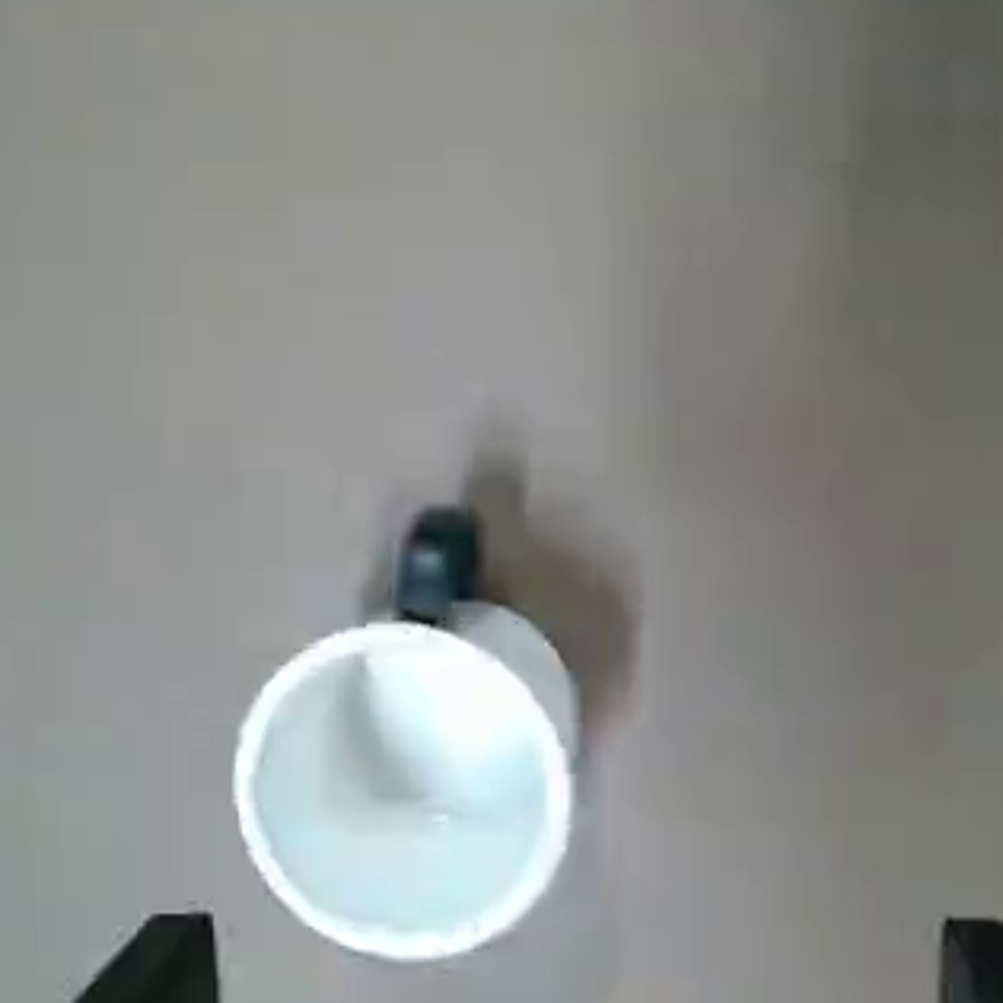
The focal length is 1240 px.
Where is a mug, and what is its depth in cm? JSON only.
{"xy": [402, 794], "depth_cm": 43.4}
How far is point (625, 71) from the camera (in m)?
0.404
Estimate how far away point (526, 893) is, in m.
0.358
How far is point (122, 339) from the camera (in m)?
0.418
